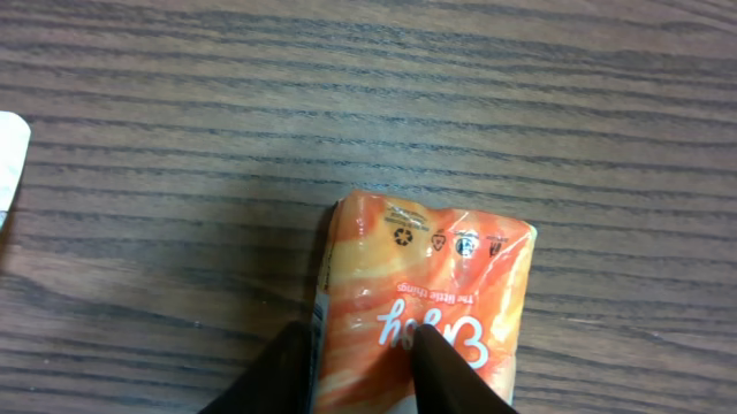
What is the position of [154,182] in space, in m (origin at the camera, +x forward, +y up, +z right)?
(0.107, 0.007, -0.061)

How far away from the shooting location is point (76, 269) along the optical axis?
10.2cm

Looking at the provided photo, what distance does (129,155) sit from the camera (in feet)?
0.351

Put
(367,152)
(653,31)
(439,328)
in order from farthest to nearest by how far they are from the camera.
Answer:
1. (653,31)
2. (367,152)
3. (439,328)

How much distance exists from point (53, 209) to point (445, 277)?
0.357 ft

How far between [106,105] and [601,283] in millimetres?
168

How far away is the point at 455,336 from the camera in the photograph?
9.8 centimetres

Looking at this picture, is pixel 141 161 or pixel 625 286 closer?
pixel 141 161

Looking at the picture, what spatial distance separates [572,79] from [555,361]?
0.098 meters

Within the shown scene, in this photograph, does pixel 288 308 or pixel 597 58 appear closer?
pixel 288 308

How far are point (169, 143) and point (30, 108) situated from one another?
3.8 cm

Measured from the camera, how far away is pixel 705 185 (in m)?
0.138

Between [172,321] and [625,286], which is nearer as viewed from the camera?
[172,321]

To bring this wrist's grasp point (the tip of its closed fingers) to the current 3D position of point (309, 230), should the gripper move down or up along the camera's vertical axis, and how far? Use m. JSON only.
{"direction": "up", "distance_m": 0.027}

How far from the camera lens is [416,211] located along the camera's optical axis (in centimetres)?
10.0

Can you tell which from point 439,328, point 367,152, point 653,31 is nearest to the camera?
point 439,328

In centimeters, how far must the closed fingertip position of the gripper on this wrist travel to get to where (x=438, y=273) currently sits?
2.6

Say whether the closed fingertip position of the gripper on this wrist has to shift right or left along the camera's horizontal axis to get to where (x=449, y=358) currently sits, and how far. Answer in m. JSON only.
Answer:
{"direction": "right", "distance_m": 0.017}

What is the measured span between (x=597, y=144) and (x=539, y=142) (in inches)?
0.90

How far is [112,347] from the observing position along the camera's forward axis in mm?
102

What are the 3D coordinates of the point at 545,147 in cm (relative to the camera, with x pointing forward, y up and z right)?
(12.9, 2.0, 6.2)

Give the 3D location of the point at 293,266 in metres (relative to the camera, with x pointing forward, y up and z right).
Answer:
(0.112, -0.018, -0.022)

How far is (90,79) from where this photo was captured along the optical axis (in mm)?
107

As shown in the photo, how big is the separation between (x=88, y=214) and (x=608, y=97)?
0.174 m

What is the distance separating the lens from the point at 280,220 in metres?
0.112

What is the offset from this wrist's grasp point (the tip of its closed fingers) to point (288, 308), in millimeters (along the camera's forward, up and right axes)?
(16, 4, -23)

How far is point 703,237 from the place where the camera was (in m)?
0.136
